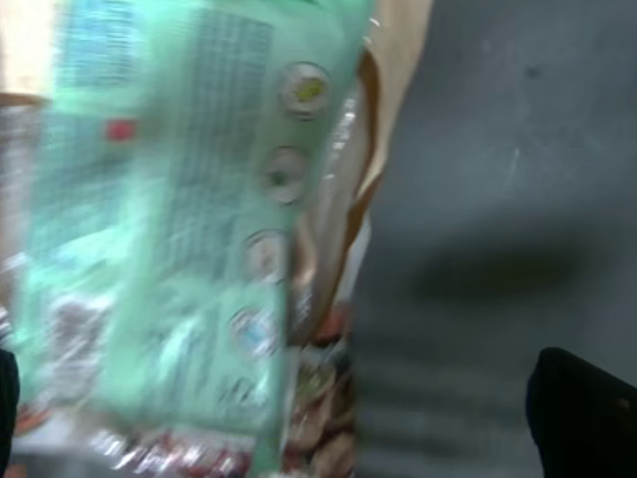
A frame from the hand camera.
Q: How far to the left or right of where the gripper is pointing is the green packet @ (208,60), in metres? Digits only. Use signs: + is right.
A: -0.013
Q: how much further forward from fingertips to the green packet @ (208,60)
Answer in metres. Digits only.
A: 0.055
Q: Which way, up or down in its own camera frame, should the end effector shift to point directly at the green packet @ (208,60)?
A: up
